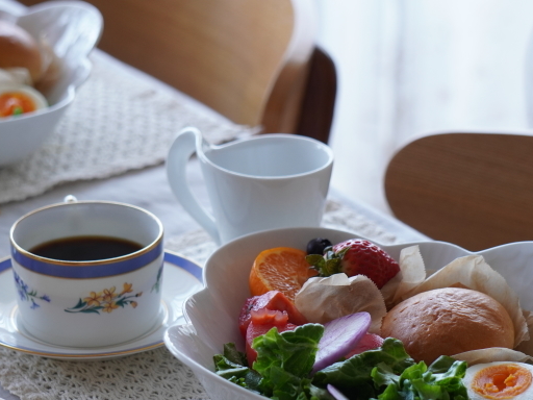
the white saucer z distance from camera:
68.0 centimetres
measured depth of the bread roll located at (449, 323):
59.8 centimetres
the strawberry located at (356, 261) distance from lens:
64.2 centimetres
